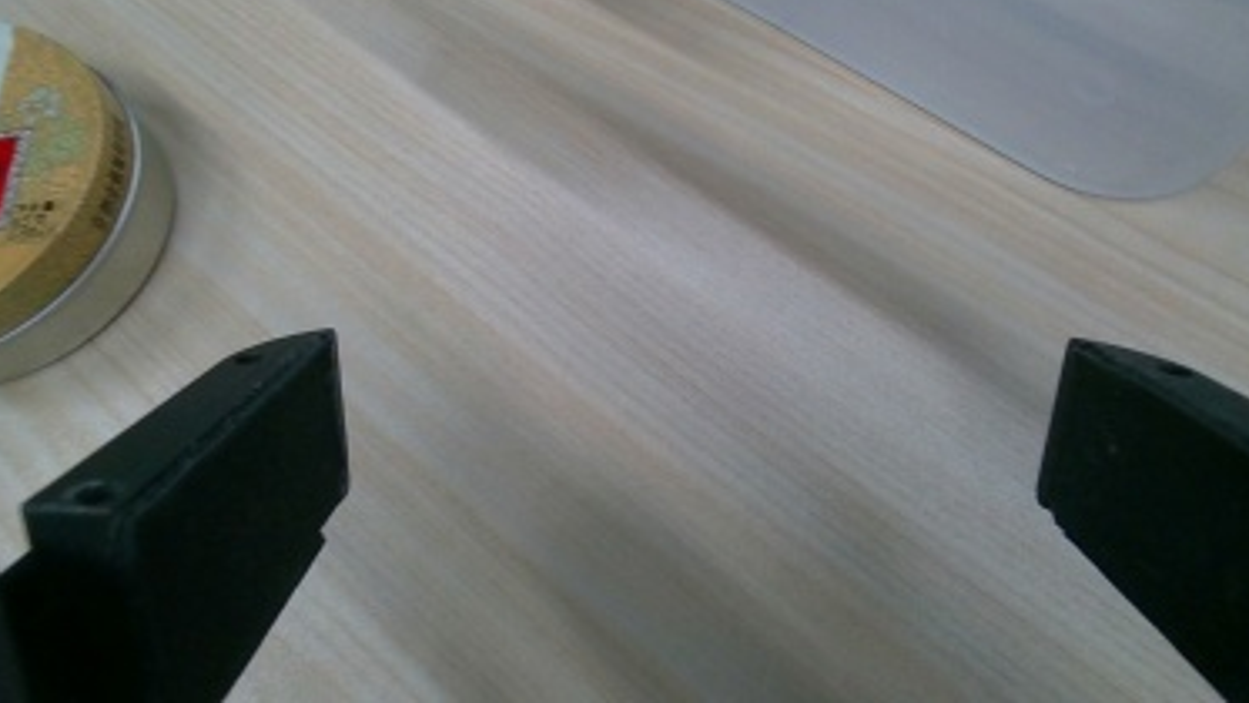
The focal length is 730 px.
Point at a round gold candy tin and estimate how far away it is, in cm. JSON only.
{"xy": [41, 175], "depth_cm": 12.9}
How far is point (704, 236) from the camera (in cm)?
14.7
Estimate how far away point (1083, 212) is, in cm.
14.8
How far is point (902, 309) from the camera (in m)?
0.14
